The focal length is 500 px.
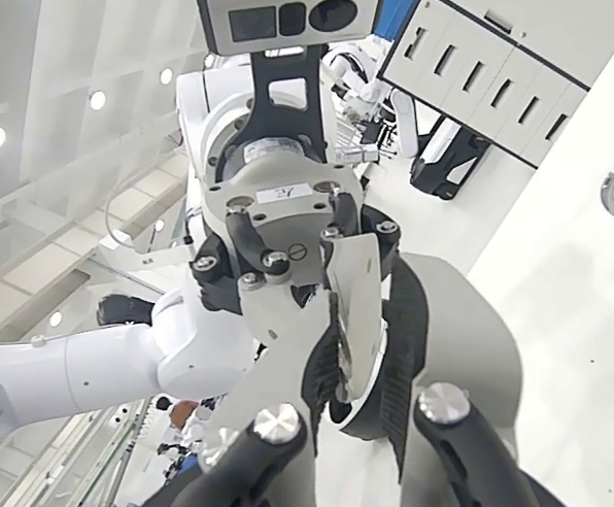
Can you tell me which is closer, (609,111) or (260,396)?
(260,396)

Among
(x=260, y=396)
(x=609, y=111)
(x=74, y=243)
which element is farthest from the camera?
(x=74, y=243)

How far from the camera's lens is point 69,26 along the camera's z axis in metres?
4.44

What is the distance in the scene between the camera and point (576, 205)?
400 millimetres

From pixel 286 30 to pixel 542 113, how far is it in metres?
2.05

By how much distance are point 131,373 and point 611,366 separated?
1.415 ft

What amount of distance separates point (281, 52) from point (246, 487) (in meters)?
0.21

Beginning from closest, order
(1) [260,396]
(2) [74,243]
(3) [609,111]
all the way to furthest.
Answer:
(1) [260,396] → (3) [609,111] → (2) [74,243]

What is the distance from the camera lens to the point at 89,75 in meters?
4.95

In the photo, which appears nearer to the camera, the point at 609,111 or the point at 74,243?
the point at 609,111

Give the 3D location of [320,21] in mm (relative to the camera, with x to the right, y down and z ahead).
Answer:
(6, -86, 187)

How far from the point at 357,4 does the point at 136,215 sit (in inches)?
247.38

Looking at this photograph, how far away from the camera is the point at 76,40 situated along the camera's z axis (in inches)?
181.11

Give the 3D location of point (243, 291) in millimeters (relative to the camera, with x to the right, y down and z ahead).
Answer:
(-22, 14, 182)

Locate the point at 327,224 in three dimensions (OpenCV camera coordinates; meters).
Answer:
(0.009, -0.013, 0.208)

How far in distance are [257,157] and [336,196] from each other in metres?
0.06

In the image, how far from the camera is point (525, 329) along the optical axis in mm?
388

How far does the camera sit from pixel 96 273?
5.88 m

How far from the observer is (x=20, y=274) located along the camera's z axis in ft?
17.00

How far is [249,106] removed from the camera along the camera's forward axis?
0.27m

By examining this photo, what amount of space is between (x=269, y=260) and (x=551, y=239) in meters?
0.33

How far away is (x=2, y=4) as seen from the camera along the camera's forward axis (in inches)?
146.78
